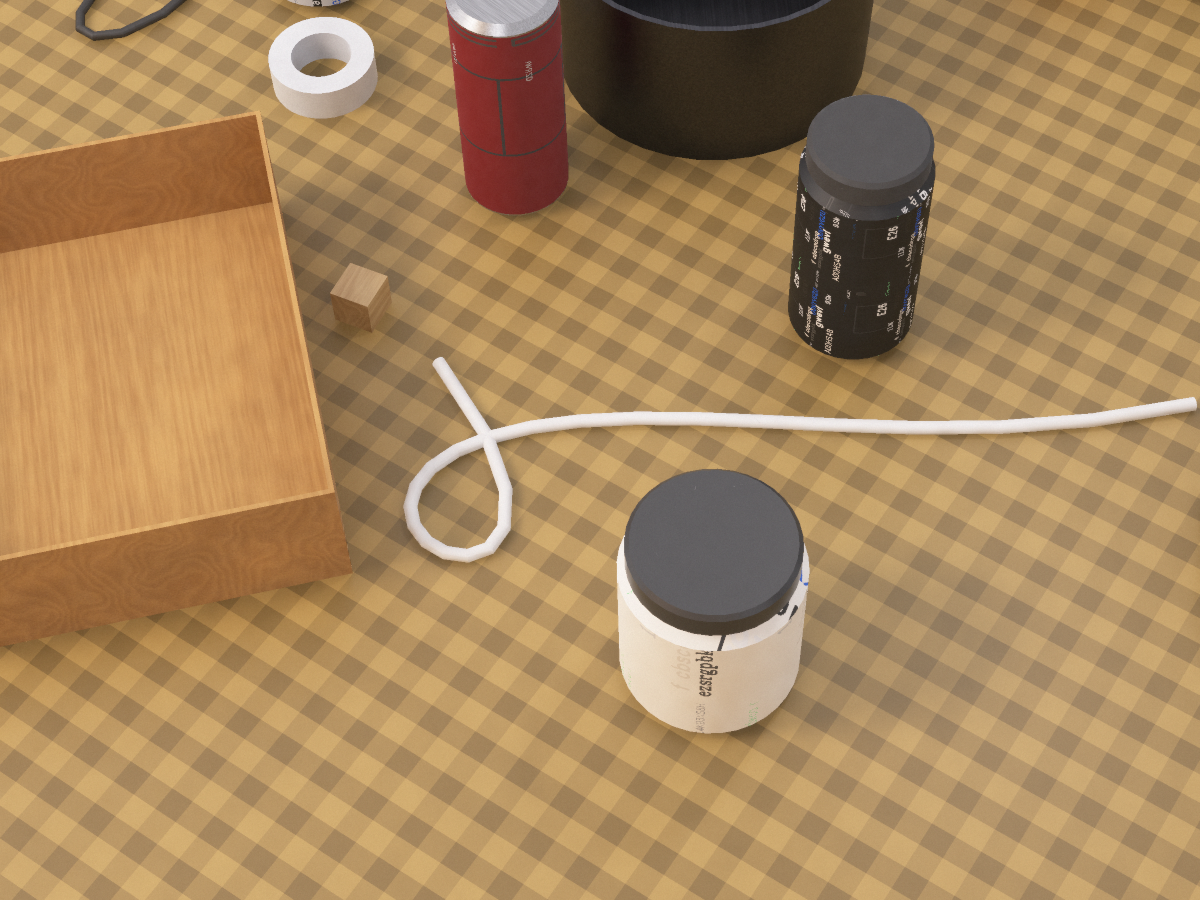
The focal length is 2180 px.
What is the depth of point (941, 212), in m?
1.100
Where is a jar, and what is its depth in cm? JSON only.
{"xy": [711, 600], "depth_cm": 86.3}
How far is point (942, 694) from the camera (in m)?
0.947
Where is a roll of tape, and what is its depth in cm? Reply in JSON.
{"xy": [324, 89], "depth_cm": 113.2}
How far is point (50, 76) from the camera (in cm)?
116.7
